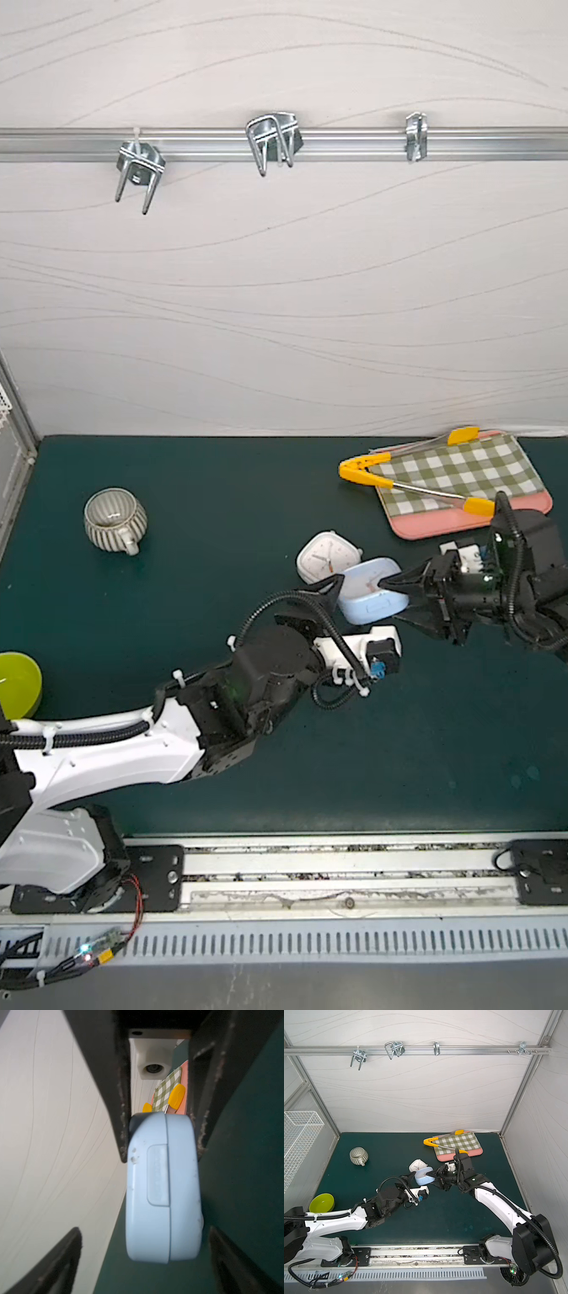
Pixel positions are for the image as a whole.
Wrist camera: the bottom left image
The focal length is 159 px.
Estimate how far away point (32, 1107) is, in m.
0.493
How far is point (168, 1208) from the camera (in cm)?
8.2
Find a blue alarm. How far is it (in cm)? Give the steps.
Location: (162, 1194)
Edges: (127, 1187), (199, 1187)
Span in the image = 199 - 127 = 72 px
Physical span ≈ 3.8 cm
Distance from the camera = focal length × physical span / span in the image = 159 × 3.8 / 72 = 8.4 cm
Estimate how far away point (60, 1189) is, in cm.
51.5
